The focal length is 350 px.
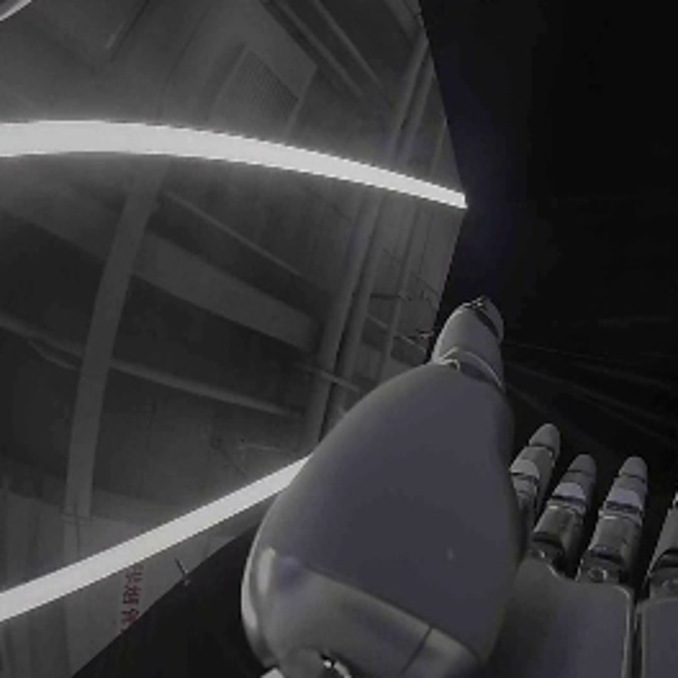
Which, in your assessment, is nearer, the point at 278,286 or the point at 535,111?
the point at 535,111

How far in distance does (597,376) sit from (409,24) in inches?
91.62

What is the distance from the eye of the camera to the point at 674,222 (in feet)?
2.65

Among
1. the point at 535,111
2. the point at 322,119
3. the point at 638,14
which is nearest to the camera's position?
the point at 638,14

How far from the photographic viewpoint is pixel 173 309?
82.19 inches

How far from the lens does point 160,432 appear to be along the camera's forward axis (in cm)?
215.6

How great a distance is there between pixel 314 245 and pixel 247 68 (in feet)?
3.38

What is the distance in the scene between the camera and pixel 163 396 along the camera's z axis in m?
2.22

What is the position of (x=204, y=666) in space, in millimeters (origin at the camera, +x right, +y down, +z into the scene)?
(-369, 605, 701)

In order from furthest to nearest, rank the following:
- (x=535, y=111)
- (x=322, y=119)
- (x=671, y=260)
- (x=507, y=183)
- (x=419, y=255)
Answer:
(x=419, y=255), (x=322, y=119), (x=507, y=183), (x=535, y=111), (x=671, y=260)

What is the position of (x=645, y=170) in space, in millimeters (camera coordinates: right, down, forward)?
(1069, -518, 875)

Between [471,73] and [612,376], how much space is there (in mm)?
1053

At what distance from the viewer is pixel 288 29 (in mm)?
1880

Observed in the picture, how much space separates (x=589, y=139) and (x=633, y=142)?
6.62 inches

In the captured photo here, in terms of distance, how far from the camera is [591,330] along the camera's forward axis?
0.95m

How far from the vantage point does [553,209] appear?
1.24 meters

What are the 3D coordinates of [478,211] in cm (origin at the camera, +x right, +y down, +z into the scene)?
(65.4, -50.2, 155.7)

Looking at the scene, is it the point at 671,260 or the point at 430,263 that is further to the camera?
the point at 430,263

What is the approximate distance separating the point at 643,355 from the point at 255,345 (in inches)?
86.87

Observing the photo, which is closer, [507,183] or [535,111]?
[535,111]

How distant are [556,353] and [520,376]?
0.14 metres

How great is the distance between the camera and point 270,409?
7.909ft

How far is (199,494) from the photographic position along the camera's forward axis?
95.31 inches
